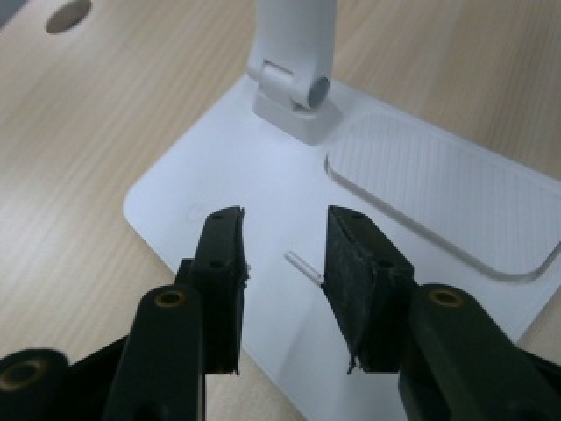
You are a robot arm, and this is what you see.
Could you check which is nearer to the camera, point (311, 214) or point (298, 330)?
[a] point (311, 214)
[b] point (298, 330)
b
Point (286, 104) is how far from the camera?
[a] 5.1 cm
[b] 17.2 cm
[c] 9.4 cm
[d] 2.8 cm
b
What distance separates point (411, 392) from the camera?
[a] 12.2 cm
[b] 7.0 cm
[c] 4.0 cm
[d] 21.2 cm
b
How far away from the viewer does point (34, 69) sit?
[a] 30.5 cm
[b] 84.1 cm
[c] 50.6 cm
a
